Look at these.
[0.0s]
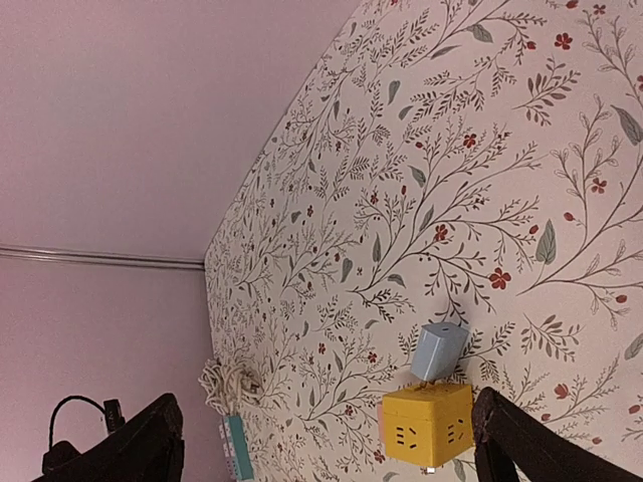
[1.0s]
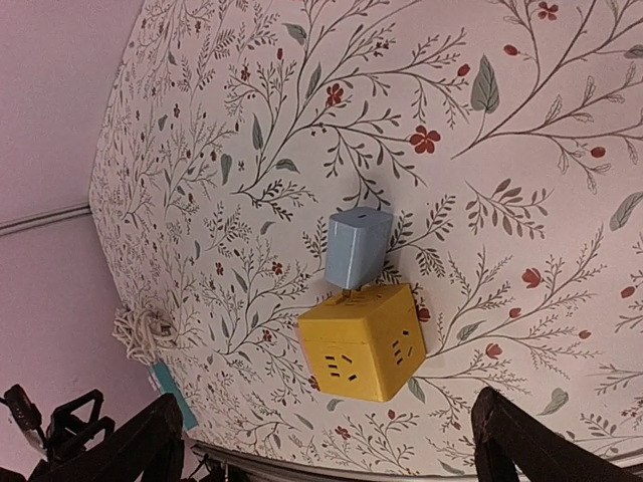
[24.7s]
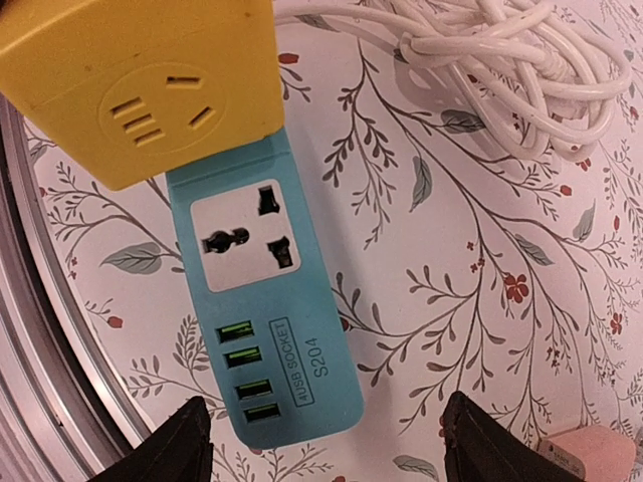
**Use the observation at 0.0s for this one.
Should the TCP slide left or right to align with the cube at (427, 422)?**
right

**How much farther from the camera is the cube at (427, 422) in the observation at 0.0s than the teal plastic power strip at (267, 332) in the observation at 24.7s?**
116 mm

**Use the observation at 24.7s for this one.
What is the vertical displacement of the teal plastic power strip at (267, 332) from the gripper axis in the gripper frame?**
up: 12 mm

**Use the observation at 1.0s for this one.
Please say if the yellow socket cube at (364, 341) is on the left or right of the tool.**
right

